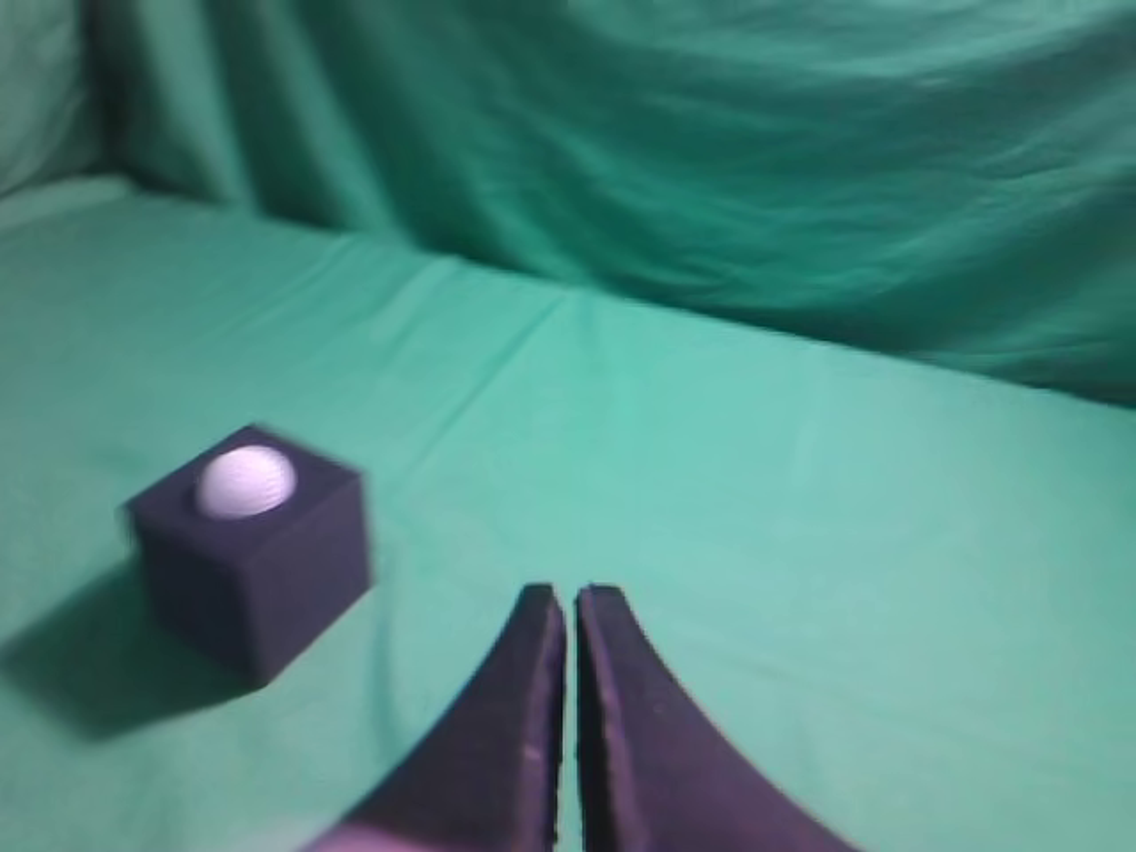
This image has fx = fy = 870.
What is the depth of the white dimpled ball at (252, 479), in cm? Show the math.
Actual size ≈ 4.6 cm
Endpoints: (198, 498), (292, 466)
Size in pixels = sqrt((292 - 198)^2 + (498 - 466)^2) = 99 px
Depth = focal length * actual size / size in pixels = 870 * 4.6 / 99 = 40.4 cm
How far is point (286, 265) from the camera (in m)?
0.822
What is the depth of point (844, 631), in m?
0.470
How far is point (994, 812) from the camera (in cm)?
38.6
